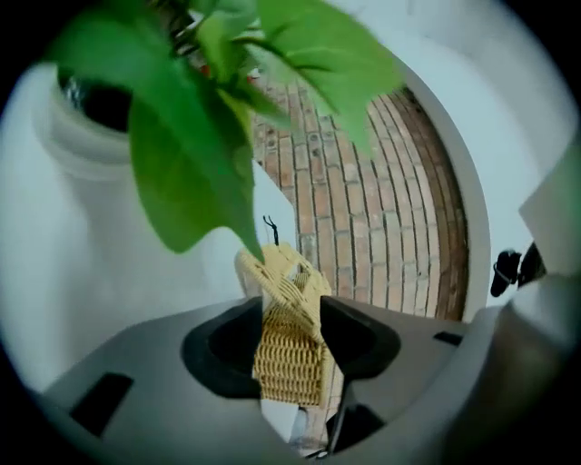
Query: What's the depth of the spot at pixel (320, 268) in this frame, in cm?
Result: 42.6 centimeters.
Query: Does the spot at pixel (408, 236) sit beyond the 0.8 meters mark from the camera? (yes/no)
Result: No.
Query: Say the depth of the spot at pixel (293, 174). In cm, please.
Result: 47.5 centimeters.
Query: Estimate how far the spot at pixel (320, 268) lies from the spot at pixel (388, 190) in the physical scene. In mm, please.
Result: 355 millimeters.
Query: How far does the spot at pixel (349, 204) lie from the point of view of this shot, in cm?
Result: 42.8 centimeters.
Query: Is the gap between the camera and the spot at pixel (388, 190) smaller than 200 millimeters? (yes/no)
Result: No.
